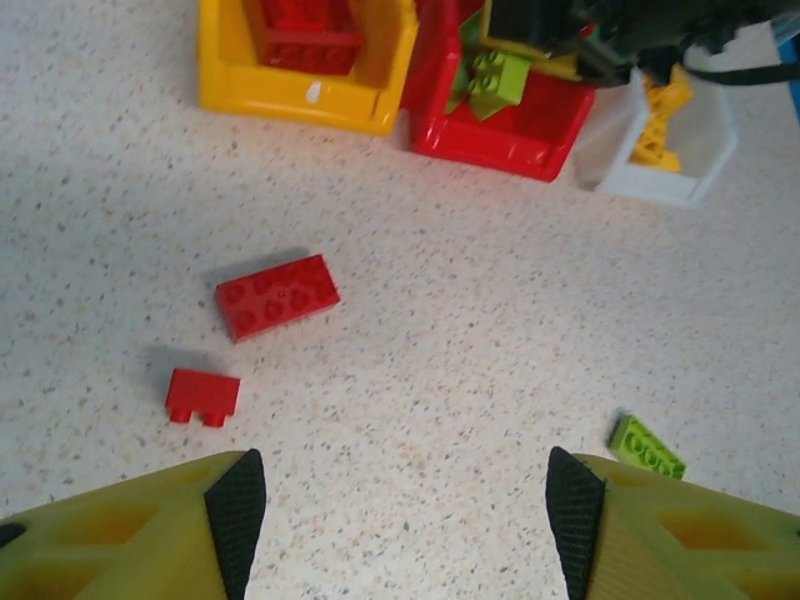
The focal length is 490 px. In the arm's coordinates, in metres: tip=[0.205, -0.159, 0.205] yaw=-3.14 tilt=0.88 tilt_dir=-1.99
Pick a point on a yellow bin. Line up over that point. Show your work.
Yellow bin: at (301, 99)
Spot straight below the gripper: (247, 462)
Offset right in the image ≈ 0.004 m
Offset up in the image ≈ 0.208 m
Image right, in the arm's axes = (cos(yaw), sin(yaw)) = (cos(-3.14), sin(-3.14)) = (-1.000, -0.002)
Image up, in the arm's axes = (-sin(yaw), cos(yaw)) = (0.002, -1.000)
Move = offset right * image right + offset up * image up = 0.004 * (-1.000, -0.002) + 0.208 * (0.002, -1.000) = (-0.004, -0.208) m
Target = tip + move = (0.205, -0.159) + (-0.004, -0.208) = (0.201, -0.367) m
Distance to move = sqrt((-0.004)^2 + (-0.208)^2) = 0.208 m
Already lined up (within 0.02 m)? 0.208 >= 0.02, so no
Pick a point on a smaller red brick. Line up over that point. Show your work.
Smaller red brick: at (203, 395)
Spot straight below the gripper: (247, 462)
Offset right in the image ≈ -0.029 m
Offset up in the image ≈ 0.030 m
Image right, in the arm's axes = (cos(yaw), sin(yaw)) = (cos(-3.14), sin(-3.14)) = (-1.000, -0.002)
Image up, in the arm's axes = (-sin(yaw), cos(yaw)) = (0.002, -1.000)
Move = offset right * image right + offset up * image up = -0.029 * (-1.000, -0.002) + 0.030 * (0.002, -1.000) = (0.029, -0.030) m
Target = tip + move = (0.205, -0.159) + (0.029, -0.030) = (0.234, -0.189) m
Distance to move = sqrt(0.029^2 + (-0.030)^2) = 0.042 m
Already lined up (within 0.02 m)? 0.042 >= 0.02, so no
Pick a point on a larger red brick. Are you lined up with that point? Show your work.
Larger red brick: at (276, 296)
Spot straight below the gripper: (247, 462)
Offset right in the image ≈ 0.004 m
Offset up in the image ≈ 0.088 m
Image right, in the arm's axes = (cos(yaw), sin(yaw)) = (cos(-3.14), sin(-3.14)) = (-1.000, -0.002)
Image up, in the arm's axes = (-sin(yaw), cos(yaw)) = (0.002, -1.000)
Move = offset right * image right + offset up * image up = 0.004 * (-1.000, -0.002) + 0.088 * (0.002, -1.000) = (-0.004, -0.088) m
Target = tip + move = (0.205, -0.159) + (-0.004, -0.088) = (0.201, -0.247) m
Distance to move = sqrt((-0.004)^2 + (-0.088)^2) = 0.088 m
Lined up (within 0.02 m)? 0.088 >= 0.02, so no
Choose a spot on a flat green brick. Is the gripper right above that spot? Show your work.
Flat green brick: at (646, 445)
Spot straight below the gripper: (247, 462)
Offset right in the image ≈ 0.292 m
Offset up in the image ≈ 0.013 m
Image right, in the arm's axes = (cos(yaw), sin(yaw)) = (cos(-3.14), sin(-3.14)) = (-1.000, -0.002)
Image up, in the arm's axes = (-sin(yaw), cos(yaw)) = (0.002, -1.000)
Move = offset right * image right + offset up * image up = 0.292 * (-1.000, -0.002) + 0.013 * (0.002, -1.000) = (-0.292, -0.014) m
Target = tip + move = (0.205, -0.159) + (-0.292, -0.014) = (-0.087, -0.173) m
Distance to move = sqrt((-0.292)^2 + (-0.014)^2) = 0.292 m
Lined up (within 0.02 m)? 0.292 >= 0.02, so no
